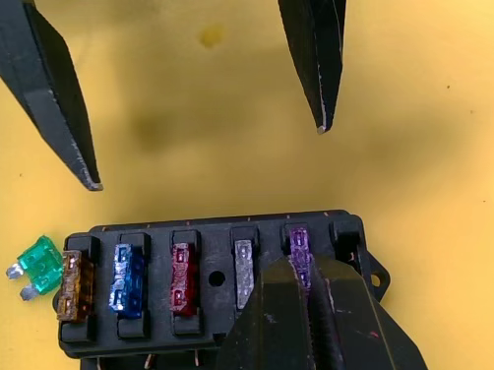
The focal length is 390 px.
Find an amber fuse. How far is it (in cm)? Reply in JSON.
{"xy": [72, 285], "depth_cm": 10.2}
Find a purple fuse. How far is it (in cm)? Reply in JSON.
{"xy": [296, 246], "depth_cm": 10.8}
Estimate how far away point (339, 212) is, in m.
0.120
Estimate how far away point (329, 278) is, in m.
0.081
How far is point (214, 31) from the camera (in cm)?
16.6
